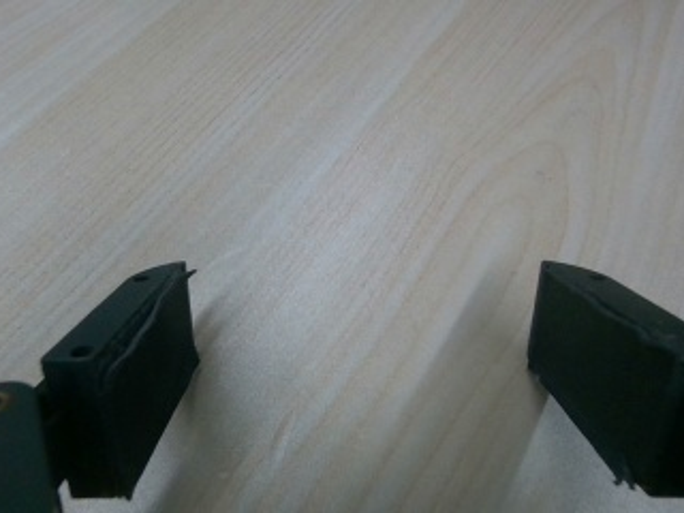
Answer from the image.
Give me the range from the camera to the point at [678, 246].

Approximately 12.2 cm

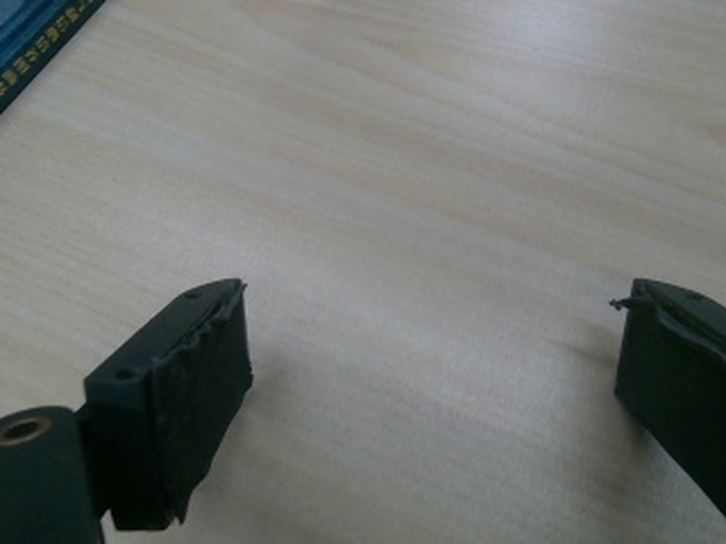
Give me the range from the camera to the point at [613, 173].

Approximately 12.4 cm

